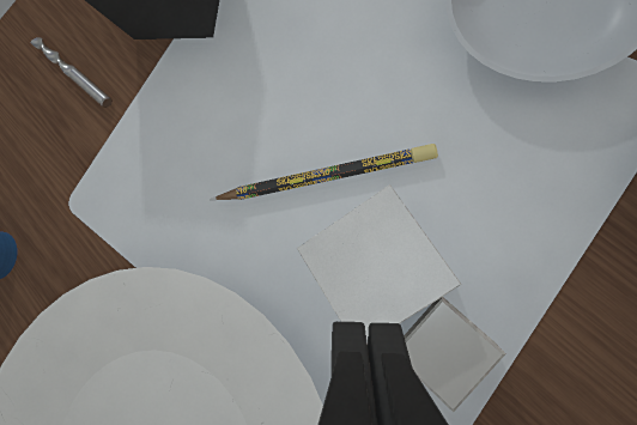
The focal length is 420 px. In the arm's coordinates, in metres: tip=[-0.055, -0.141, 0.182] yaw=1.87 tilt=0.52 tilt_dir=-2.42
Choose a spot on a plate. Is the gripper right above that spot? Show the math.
Plate: at (149, 389)
Where the gripper would land: (393, 312)
Offset right in the picture ≈ -0.152 m
Offset up in the picture ≈ -0.059 m
Picture right, in the arm's axes = (cos(yaw), sin(yaw)) = (cos(1.87), sin(1.87)) = (-0.295, 0.956)
Picture up, in the arm's axes = (-sin(yaw), cos(yaw)) = (-0.956, -0.295)
Move = offset right · picture right + offset up · picture up = -0.152 · (-0.295, 0.956) + (-0.059) · (-0.956, -0.295) = (0.101, -0.128) m
Goal = tip + move = (-0.055, -0.141) + (0.101, -0.128) = (0.046, -0.269) m
Distance to move = √(0.101² + (-0.128)²) = 0.163 m
Lined up (within 0.02 m)? 0.163 ≥ 0.02, so no
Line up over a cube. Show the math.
Cube: at (450, 352)
Where the gripper would land: (393, 312)
Offset right in the picture ≈ 0.025 m
Offset up in the picture ≈ -0.018 m
Picture right, in the arm's axes = (cos(yaw), sin(yaw)) = (cos(1.87), sin(1.87)) = (-0.295, 0.956)
Picture up, in the arm's axes = (-sin(yaw), cos(yaw)) = (-0.956, -0.295)
Move = offset right · picture right + offset up · picture up = 0.025 · (-0.295, 0.956) + (-0.018) · (-0.956, -0.295) = (0.010, 0.029) m
Goal = tip + move = (-0.055, -0.141) + (0.010, 0.029) = (-0.045, -0.112) m
Distance to move = √(0.010² + 0.029²) = 0.031 m
Already lined up (within 0.02 m)? 0.031 ≥ 0.02, so no
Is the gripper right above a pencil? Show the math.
Pencil: at (332, 172)
Where the gripper would land: (393, 312)
Offset right in the picture ≈ -0.039 m
Offset up in the picture ≈ 0.074 m
Picture right, in the arm's axes = (cos(yaw), sin(yaw)) = (cos(1.87), sin(1.87)) = (-0.295, 0.956)
Picture up, in the arm's axes = (-sin(yaw), cos(yaw)) = (-0.956, -0.295)
Move = offset right · picture right + offset up · picture up = -0.039 · (-0.295, 0.956) + 0.074 · (-0.956, -0.295) = (-0.059, -0.059) m
Goal = tip + move = (-0.055, -0.141) + (-0.059, -0.059) = (-0.114, -0.200) m
Distance to move = √((-0.059)² + (-0.059)²) = 0.083 m
Lined up (within 0.02 m)? 0.083 ≥ 0.02, so no
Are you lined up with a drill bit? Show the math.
Drill bit: at (74, 74)
Where the gripper would land: (393, 312)
Offset right in the picture ≈ -0.237 m
Offset up in the picture ≈ 0.155 m
Picture right, in the arm's axes = (cos(yaw), sin(yaw)) = (cos(1.87), sin(1.87)) = (-0.295, 0.956)
Picture up, in the arm's axes = (-sin(yaw), cos(yaw)) = (-0.956, -0.295)
Move = offset right · picture right + offset up · picture up = -0.237 · (-0.295, 0.956) + 0.155 · (-0.956, -0.295) = (-0.078, -0.272) m
Goal = tip + move = (-0.055, -0.141) + (-0.078, -0.272) = (-0.133, -0.413) m
Distance to move = √((-0.078)² + (-0.272)²) = 0.283 m
Lined up (within 0.02 m)? 0.283 ≥ 0.02, so no
